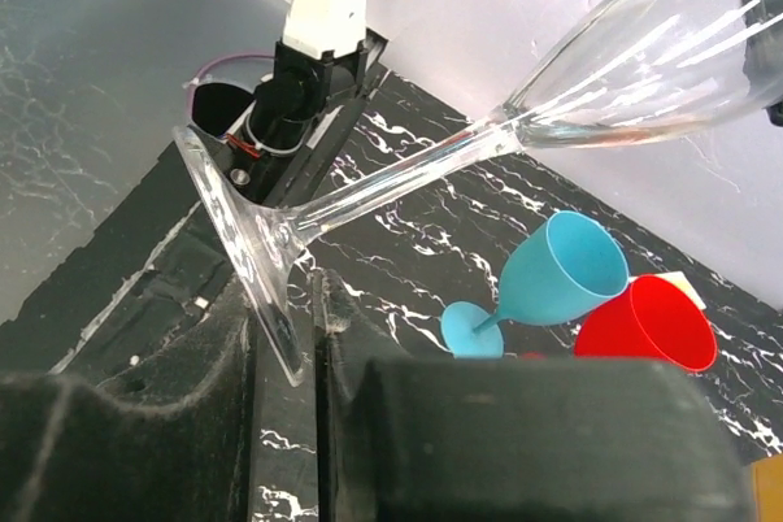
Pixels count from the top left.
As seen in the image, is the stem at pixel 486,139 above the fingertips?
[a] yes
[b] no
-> a
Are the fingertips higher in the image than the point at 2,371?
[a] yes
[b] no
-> a
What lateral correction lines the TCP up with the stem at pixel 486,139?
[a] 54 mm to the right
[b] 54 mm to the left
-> a
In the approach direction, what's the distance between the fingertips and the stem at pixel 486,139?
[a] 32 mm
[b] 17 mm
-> a
